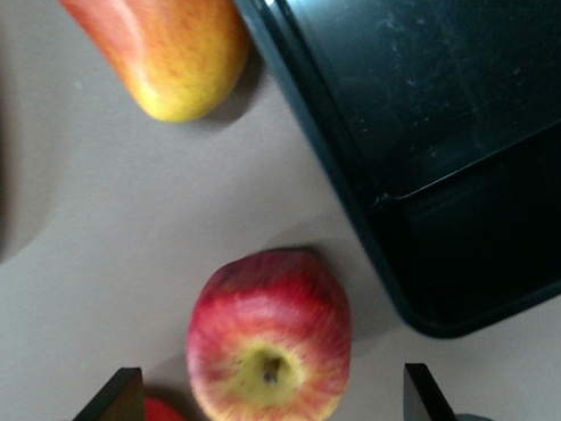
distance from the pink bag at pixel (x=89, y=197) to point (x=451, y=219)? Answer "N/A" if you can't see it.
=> N/A
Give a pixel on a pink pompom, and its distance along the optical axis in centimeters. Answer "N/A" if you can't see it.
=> N/A
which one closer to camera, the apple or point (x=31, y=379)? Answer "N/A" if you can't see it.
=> The apple
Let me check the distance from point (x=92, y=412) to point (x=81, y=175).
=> 12.2 cm
